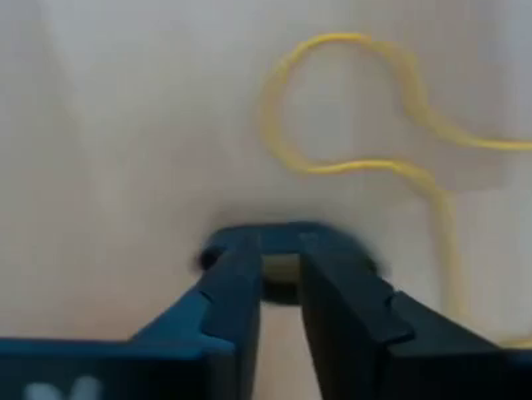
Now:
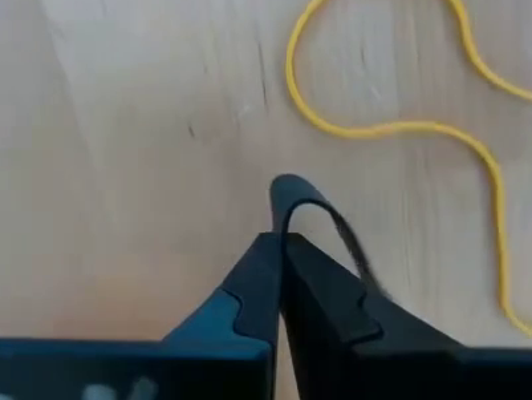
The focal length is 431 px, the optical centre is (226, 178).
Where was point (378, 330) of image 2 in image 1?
on the gripper
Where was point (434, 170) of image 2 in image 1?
[390, 201]
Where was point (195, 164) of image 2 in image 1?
[187, 195]
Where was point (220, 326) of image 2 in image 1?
on the gripper
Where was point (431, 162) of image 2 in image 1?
[388, 195]
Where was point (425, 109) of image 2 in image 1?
[380, 150]
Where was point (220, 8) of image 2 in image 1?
[207, 67]
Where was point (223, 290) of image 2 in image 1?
on the gripper
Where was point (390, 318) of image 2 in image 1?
on the gripper
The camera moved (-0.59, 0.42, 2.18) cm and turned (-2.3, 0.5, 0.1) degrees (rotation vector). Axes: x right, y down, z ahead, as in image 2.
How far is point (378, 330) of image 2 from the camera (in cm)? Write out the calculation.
Match in image 1: it moves with the camera, so can't triangulate
Depth ≈ 6.0 cm
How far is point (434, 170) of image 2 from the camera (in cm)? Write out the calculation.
Match in image 1: (390, 201)
Lens distortion: small
With the camera's turn undone = (390, 201) rotated by (2.3, -0.5, -0.1) degrees = (386, 183)
Shift in x = 386 - 434 = -48 px
Pixels from centre = 386 - 226 = 160 px
Depth = (focal length × move right - pixels from centre × move ahead) / shift = (431 × (-0.59) - 160 × 2.18) / (-48) = (-254.29 - 348.8) / (-48) = -603.09 / (-48) = 12.6 cm
